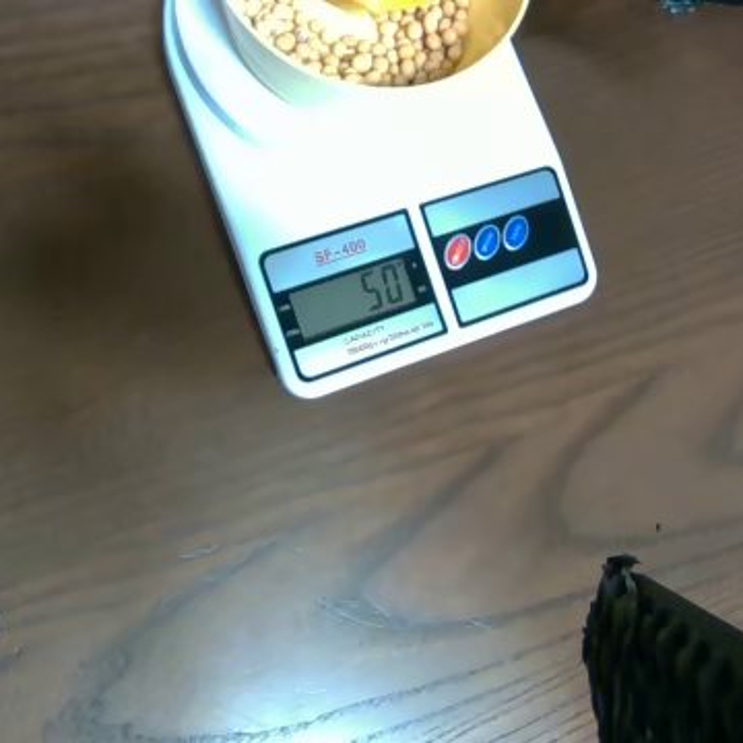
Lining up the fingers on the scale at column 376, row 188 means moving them 1.3 in to the right and 0.7 in up.
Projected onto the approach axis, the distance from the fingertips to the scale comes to 8.5 in.
